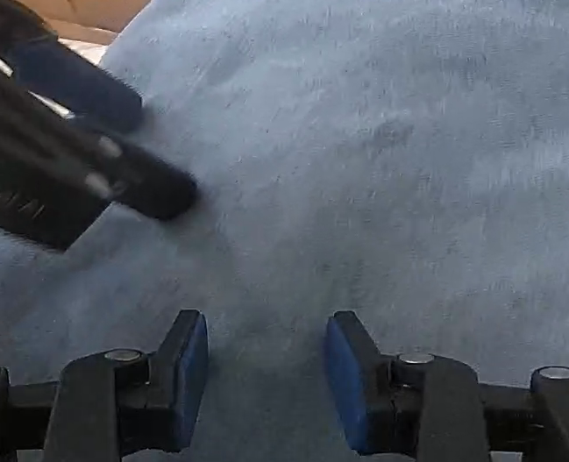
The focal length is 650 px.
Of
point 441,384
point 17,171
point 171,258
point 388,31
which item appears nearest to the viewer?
point 441,384

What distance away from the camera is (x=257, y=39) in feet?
0.674

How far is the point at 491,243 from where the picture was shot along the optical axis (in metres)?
0.163

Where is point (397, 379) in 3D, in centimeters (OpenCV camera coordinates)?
(1.8, 2.4, 10.2)

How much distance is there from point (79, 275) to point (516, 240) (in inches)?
4.46

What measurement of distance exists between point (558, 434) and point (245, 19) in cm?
17.4

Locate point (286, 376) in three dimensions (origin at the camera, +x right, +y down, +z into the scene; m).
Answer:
(0.000, 0.030, 0.133)

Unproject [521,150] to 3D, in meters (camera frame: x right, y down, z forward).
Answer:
(0.069, -0.022, 0.178)

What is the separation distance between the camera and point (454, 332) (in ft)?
0.490

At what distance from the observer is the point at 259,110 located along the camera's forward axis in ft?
0.620

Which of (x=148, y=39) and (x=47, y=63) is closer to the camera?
(x=47, y=63)

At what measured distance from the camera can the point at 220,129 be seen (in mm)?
187

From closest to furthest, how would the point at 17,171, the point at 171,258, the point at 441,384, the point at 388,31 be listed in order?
the point at 441,384 < the point at 17,171 < the point at 171,258 < the point at 388,31

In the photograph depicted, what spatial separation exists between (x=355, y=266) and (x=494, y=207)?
1.70 inches

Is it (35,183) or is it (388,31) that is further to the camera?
(388,31)

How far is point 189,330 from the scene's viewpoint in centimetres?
12.0

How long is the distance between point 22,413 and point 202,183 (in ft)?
0.327

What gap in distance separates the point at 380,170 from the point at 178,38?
0.287ft

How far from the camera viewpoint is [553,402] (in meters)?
0.083

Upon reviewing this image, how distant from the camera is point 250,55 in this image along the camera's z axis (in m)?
0.202

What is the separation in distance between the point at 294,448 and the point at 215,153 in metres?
0.090

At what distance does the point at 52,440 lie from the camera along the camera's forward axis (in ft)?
0.245
